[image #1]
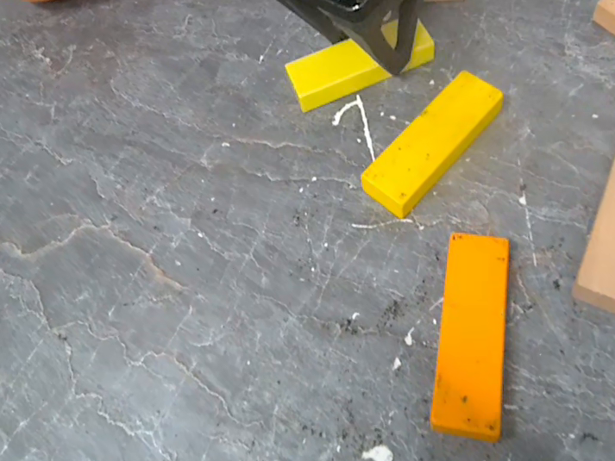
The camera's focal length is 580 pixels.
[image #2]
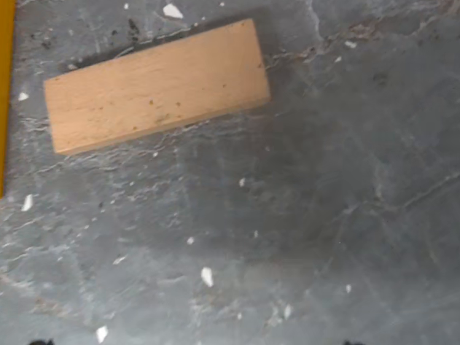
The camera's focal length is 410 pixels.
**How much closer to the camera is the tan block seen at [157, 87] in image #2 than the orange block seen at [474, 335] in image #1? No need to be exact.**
4 inches

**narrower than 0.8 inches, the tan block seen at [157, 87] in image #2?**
No

